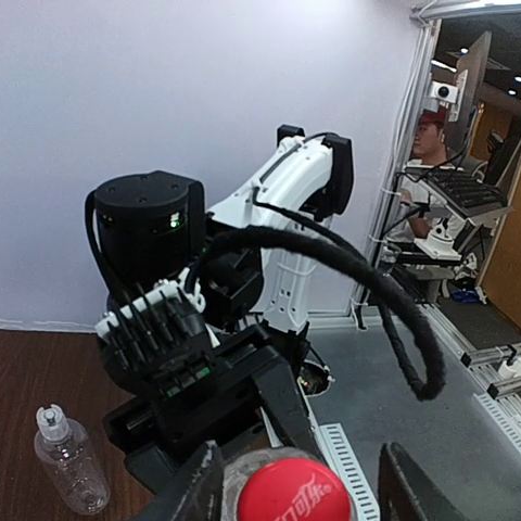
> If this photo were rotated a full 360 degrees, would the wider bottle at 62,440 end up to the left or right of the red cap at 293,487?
left
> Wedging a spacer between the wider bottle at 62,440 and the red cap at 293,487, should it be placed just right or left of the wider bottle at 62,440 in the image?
right
